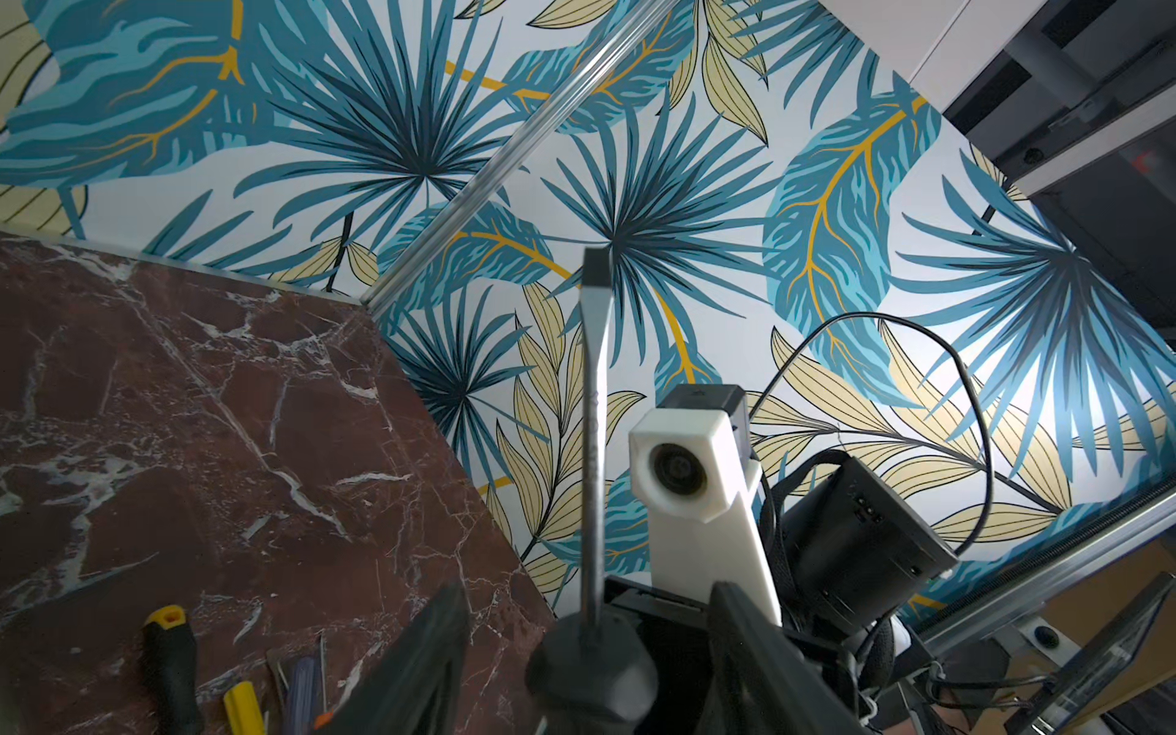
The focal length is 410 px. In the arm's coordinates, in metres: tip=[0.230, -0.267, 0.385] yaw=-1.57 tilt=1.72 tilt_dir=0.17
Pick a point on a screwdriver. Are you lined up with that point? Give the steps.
Screwdriver: at (169, 641)
Where the gripper would land, going straight down: below the picture
Offset right in the picture ~ -0.058 m
Offset up in the picture ~ 0.163 m
Picture right, in the arm's axes = (cos(yaw), sin(yaw)) = (cos(-1.57), sin(-1.57)) = (0.001, -1.000)
Picture up, in the arm's axes = (-sin(yaw), cos(yaw)) = (1.000, 0.001)
Move = offset right * picture right + offset up * picture up = -0.058 * (0.001, -1.000) + 0.163 * (1.000, 0.001) = (0.163, 0.058) m
Target = tip + move = (0.230, -0.267) + (0.163, 0.058) = (0.393, -0.209) m
Length of the move = sqrt(0.163**2 + 0.058**2) = 0.173 m
Lined up (within 0.02 m)? 0.173 >= 0.02, so no
